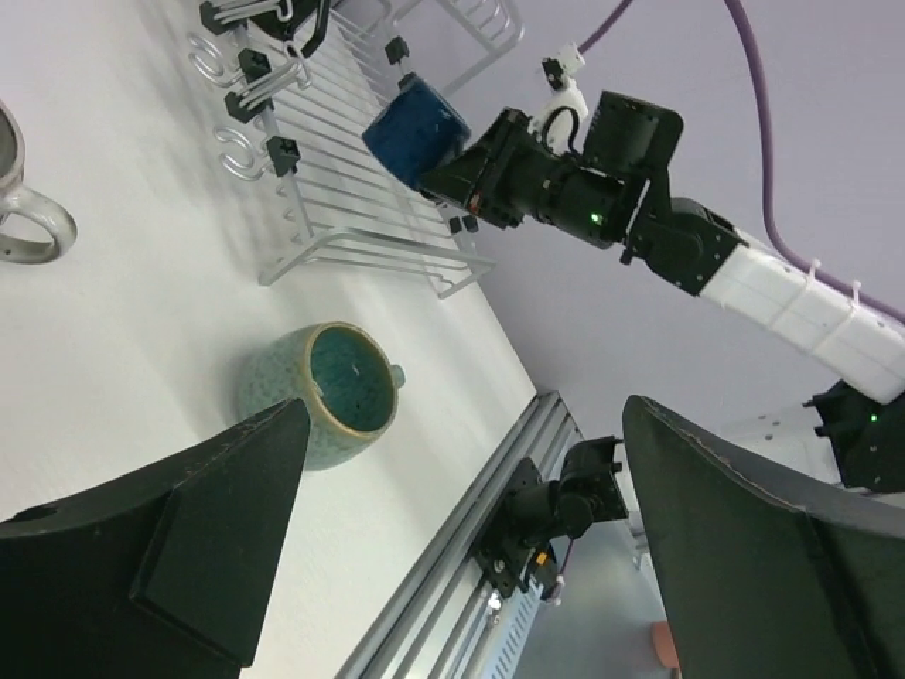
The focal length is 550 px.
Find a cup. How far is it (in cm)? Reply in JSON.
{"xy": [331, 367], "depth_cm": 45.3}
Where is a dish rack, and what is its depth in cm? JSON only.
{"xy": [303, 109], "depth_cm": 60.9}
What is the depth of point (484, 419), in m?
0.705
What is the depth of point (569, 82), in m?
0.489
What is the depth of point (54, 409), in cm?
31.4
